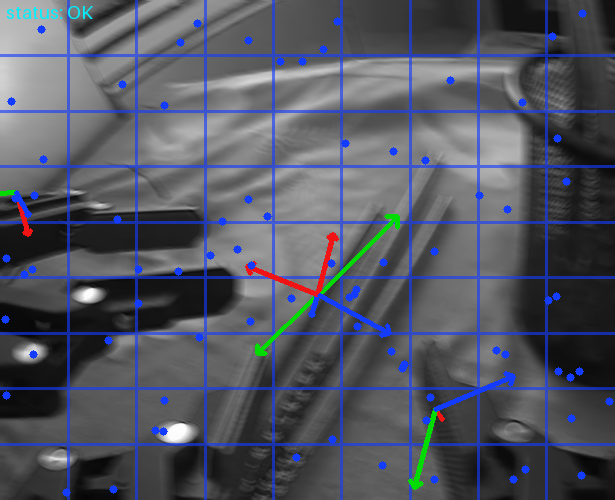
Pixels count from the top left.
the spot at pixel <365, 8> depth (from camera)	1.112 metres.
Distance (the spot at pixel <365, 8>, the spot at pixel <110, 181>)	1.068 metres.
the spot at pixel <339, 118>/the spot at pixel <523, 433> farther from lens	The spot at pixel <339, 118>.
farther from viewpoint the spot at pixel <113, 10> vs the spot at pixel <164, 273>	The spot at pixel <113, 10>.
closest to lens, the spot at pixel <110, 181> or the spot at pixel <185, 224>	The spot at pixel <185, 224>.
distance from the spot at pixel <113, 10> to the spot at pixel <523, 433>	0.993 metres.
